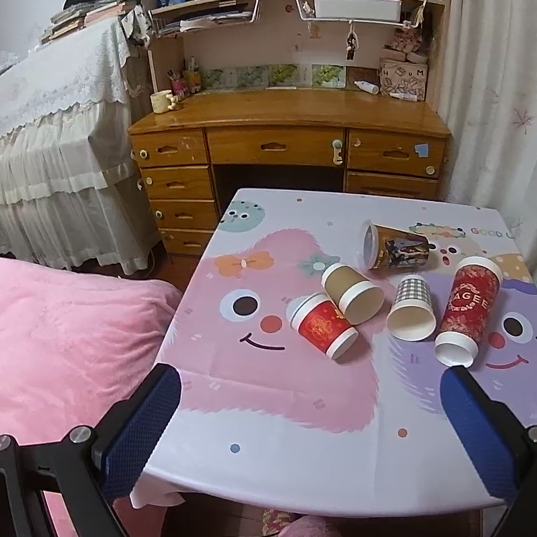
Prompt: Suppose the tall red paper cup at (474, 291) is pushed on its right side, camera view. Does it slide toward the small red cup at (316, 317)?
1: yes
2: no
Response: 1

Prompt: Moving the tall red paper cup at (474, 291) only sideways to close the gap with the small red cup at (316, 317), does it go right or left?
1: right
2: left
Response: 2

